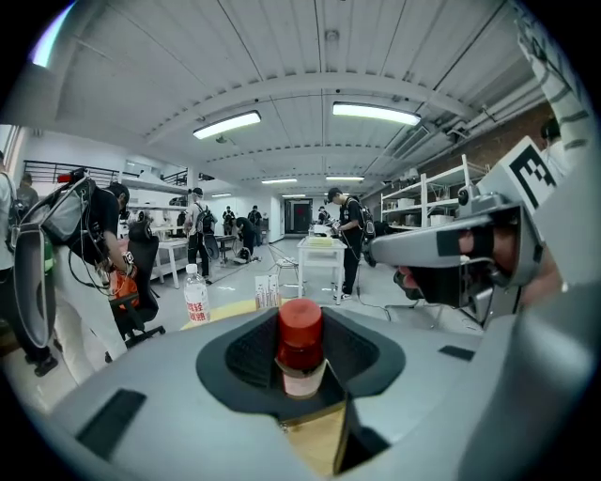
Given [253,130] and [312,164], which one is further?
[312,164]

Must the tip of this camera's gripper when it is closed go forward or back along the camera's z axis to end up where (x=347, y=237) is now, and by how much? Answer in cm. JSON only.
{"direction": "forward", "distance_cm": 177.6}

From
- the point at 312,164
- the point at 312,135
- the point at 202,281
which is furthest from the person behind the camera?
the point at 312,164

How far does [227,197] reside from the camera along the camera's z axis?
16.199ft

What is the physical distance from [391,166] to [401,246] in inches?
197.06

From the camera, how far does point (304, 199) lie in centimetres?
508.3

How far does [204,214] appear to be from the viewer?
81.63 inches

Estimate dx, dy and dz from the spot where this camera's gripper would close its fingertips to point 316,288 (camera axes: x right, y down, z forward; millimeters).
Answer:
(261, 747, 2093)

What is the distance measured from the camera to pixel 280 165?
4.08 m

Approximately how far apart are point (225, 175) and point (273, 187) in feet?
5.74

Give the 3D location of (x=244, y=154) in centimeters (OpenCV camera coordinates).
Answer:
(-144.8, -221.5, 322.2)

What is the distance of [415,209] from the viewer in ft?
8.46

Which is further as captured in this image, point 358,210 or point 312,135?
point 312,135

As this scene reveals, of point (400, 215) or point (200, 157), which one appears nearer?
point (200, 157)

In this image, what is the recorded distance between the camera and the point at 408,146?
2.06 meters

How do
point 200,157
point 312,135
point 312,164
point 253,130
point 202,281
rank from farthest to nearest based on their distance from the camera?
1. point 312,164
2. point 200,157
3. point 312,135
4. point 253,130
5. point 202,281

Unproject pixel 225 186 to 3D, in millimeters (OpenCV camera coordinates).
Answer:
(-2828, -2017, 4833)

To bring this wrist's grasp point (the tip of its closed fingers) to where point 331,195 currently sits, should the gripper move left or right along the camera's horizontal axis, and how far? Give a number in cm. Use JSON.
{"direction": "right", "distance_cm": 44.3}

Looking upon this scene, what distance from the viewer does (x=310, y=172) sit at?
4.66 metres

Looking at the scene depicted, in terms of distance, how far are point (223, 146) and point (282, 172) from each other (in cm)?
228.0

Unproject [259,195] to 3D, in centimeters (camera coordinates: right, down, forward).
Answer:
(-149.6, -160.8, 497.6)

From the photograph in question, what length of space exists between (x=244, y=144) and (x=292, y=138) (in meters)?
1.09

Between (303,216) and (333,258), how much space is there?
350.6 cm

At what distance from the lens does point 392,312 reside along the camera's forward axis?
1427 millimetres

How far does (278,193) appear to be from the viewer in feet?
16.69

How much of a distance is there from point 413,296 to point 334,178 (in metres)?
4.04

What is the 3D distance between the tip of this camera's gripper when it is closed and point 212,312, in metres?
0.54
